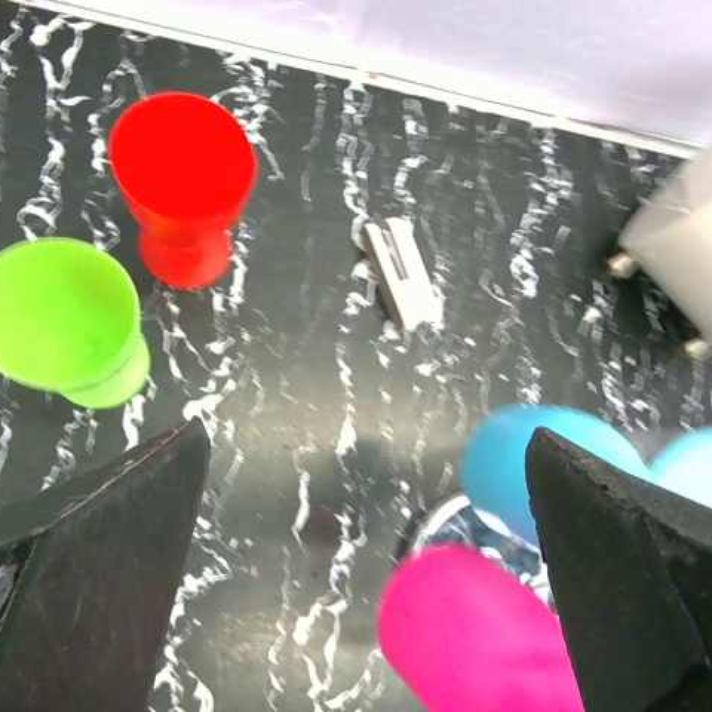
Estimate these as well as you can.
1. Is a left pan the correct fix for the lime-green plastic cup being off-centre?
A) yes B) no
A)
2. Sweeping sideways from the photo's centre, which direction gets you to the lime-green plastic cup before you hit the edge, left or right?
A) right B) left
B)
